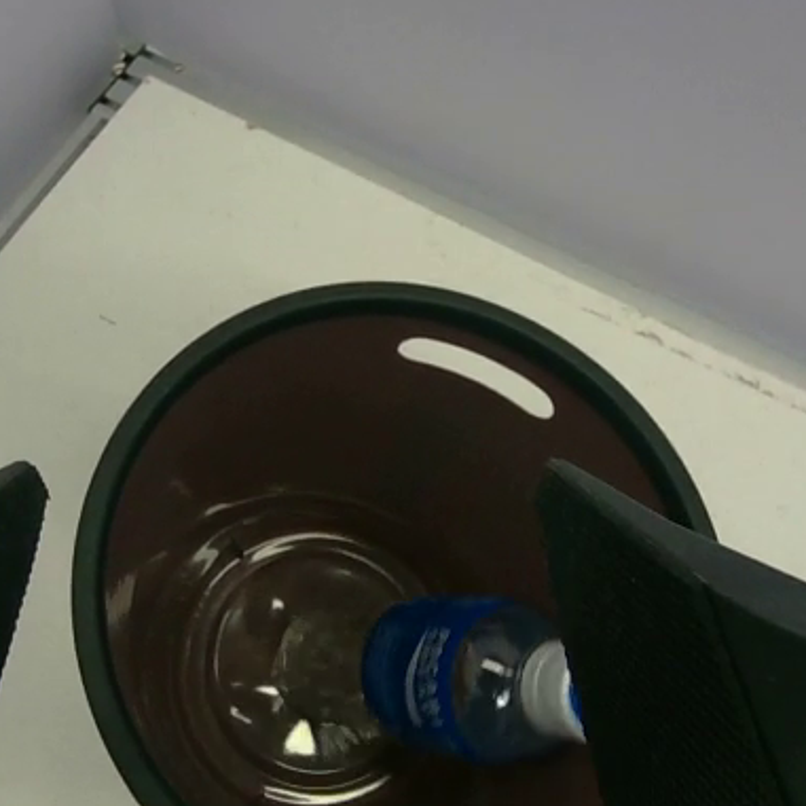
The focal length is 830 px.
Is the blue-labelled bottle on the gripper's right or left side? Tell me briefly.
From what I can see, right.
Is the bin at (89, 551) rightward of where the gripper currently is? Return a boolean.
False
